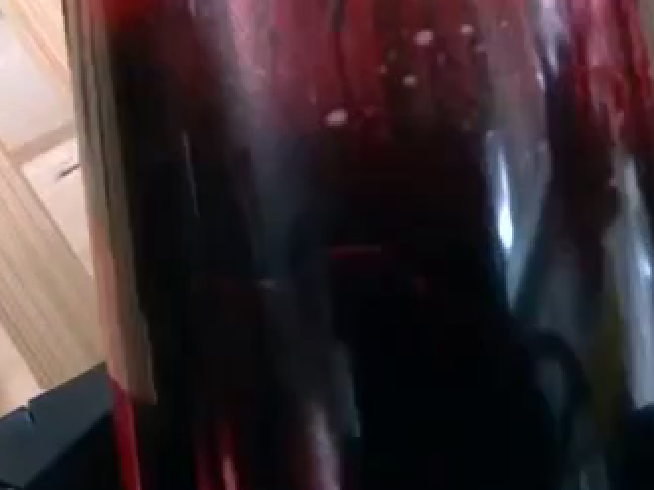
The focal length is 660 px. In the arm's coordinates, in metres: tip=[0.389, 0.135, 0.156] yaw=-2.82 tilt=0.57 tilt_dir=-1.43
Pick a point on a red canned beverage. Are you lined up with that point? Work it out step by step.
Red canned beverage: pixel (422, 369)
Going straight down, the gripper lands at: (412, 354)
Gap right in the picture ≈ -0.009 m
Gap up in the picture ≈ -0.003 m
Picture right, in the arm's axes = (cos(yaw), sin(yaw)) = (cos(-2.82), sin(-2.82)) = (-0.949, -0.316)
Picture up, in the arm's axes = (-sin(yaw), cos(yaw)) = (0.316, -0.949)
Move = gap right × picture right + gap up × picture up = -0.009 × (-0.949, -0.316) + (-0.003) × (0.316, -0.949) = (0.008, 0.006) m
Goal = tip + move = (0.389, 0.135) + (0.008, 0.006) = (0.397, 0.141) m
Distance to move = √(0.008² + 0.006²) = 0.010 m
Lined up (within 0.02 m)? 0.010 < 0.02, so yes
